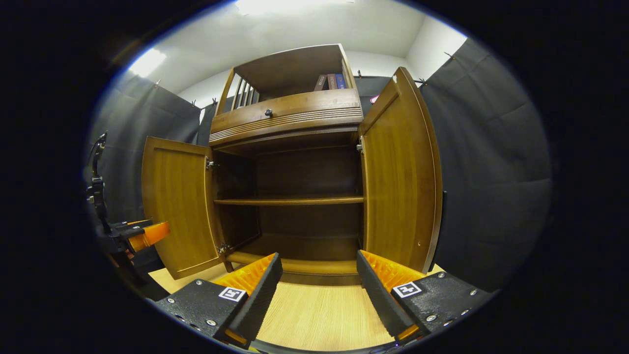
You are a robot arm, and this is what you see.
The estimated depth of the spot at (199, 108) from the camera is 1.06m.
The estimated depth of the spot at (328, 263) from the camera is 0.49m.
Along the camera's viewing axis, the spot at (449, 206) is 0.74m out.
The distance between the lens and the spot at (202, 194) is 0.46m.
